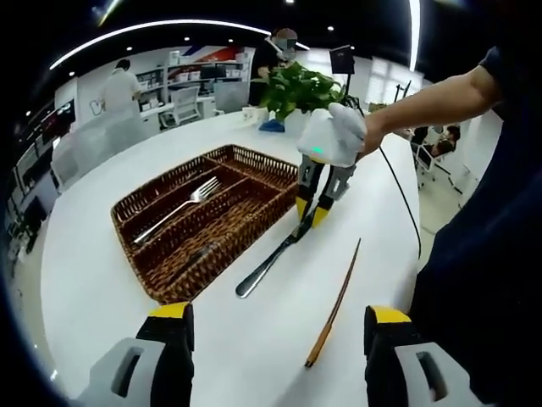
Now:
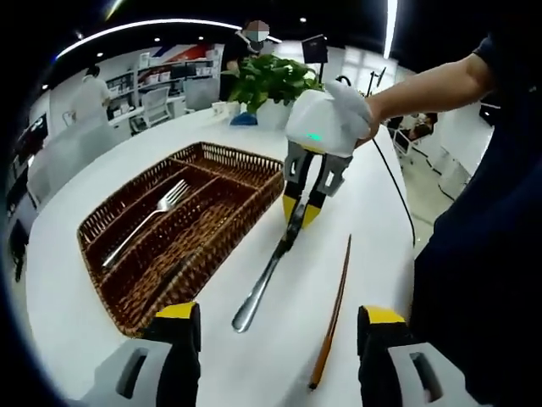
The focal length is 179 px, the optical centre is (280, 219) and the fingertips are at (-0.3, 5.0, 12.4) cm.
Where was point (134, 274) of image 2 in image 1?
[164, 251]
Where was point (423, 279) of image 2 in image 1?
[424, 282]
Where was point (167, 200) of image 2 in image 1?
[199, 193]
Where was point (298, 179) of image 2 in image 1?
[310, 184]
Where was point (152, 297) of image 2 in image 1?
[178, 272]
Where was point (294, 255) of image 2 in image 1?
[305, 249]
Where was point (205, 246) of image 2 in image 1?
[234, 231]
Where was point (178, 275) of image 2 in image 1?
[203, 256]
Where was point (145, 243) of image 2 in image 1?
[179, 226]
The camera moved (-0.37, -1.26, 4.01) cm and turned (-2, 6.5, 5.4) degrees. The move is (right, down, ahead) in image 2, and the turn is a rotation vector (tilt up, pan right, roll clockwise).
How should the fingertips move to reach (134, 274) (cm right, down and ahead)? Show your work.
Same point in image 1: (164, 251)
Lens distortion: too large to triangulate
Estimated depth ≈ 16.4 cm
Right of the camera ≈ -18.8 cm
Down from the camera ≈ 7.1 cm
Offset = (right, down, depth) − fingertips = (-18.8, 7.1, 16.4) − (-0.3, 5.0, 12.4) = (-18.5, 2.1, 4.0) cm
If I closed now, would that point be between the fingertips? no
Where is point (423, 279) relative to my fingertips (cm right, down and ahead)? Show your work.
Same point in image 1: (424, 282)
Lens distortion: too large to triangulate
Estimated depth ≈ 20.9 cm
Right of the camera ≈ 22.9 cm
Down from the camera ≈ 9.7 cm
Offset = (right, down, depth) − fingertips = (22.9, 9.7, 20.9) − (-0.3, 5.0, 12.4) = (23.2, 4.7, 8.5) cm
If I closed now, would that point be between the fingertips? no
